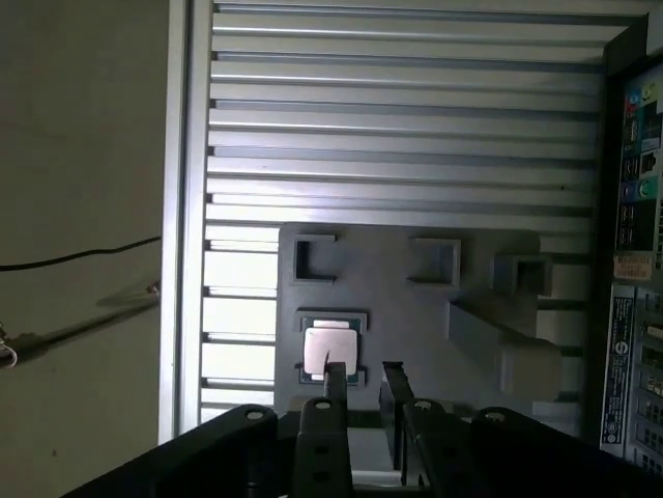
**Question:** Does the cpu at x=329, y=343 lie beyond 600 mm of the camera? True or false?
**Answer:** false

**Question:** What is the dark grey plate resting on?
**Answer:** The dark grey plate is resting on a slatted metal surface.

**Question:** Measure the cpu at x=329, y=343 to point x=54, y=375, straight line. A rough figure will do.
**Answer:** Around 1241 mm, point to point.

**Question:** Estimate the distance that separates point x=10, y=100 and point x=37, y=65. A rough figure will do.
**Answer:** My estimate is 126 mm.

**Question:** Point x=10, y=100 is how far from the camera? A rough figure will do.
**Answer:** I'd estimate 1175 mm.

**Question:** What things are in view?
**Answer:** In view are a black gripper, a CPU, a dark grey plate with raised holders, a slatted metal surface, a computer case with ports, and a black cable.

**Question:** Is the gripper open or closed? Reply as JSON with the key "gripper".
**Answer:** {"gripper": "open"}

